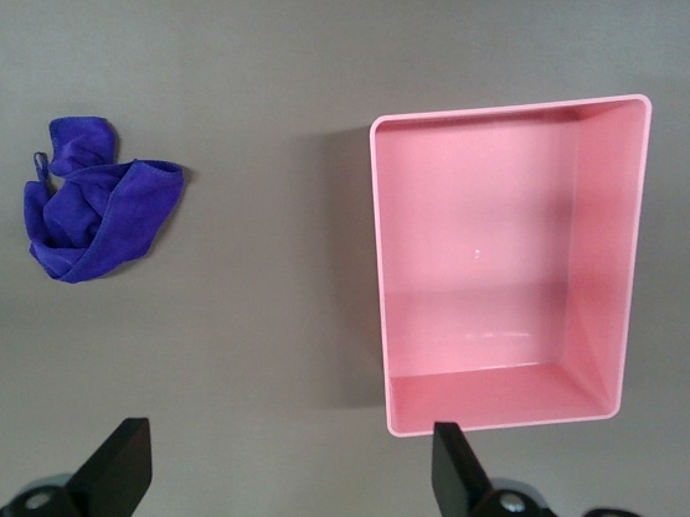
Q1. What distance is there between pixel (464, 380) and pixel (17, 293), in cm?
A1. 53.1cm.

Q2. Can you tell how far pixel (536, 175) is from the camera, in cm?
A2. 52.5cm.

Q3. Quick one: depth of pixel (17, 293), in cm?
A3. 53.9cm.

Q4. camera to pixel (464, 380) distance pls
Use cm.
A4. 57.3cm.

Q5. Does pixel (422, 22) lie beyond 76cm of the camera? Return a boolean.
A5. False

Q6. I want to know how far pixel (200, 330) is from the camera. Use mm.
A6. 562mm.

